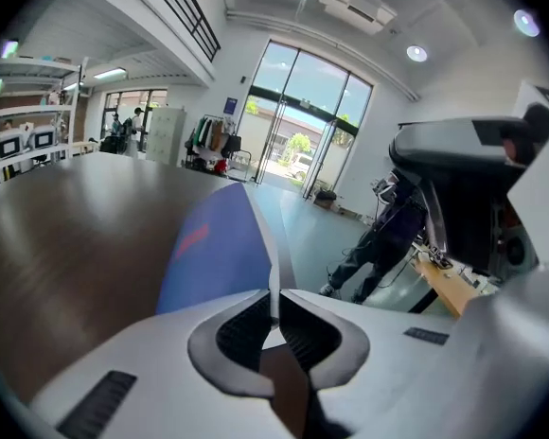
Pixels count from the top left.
How much farther from the camera is the surface at 355,143 than the surface at 211,97? I need it in meters. Round it.
0.8

In this picture, how far from the camera is the surface at 170,152? I need it in meters. Round it.
3.1

i need the depth for the surface at 328,99
I need it in meters. Round it.
3.3

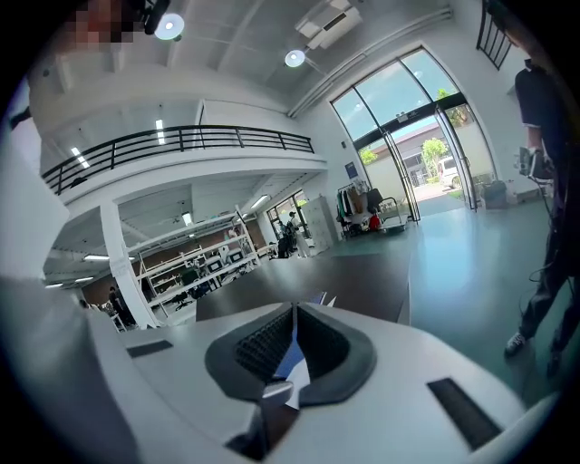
How much farther from the camera is the surface at 300,152 than the surface at 363,250? I need it in meters. Round it.
0.6

In this picture, how far from the camera is the surface at 367,198? I need it in meters. Round it.
3.3

i need the depth for the surface at 333,240
I need it in meters. Round it.
4.4

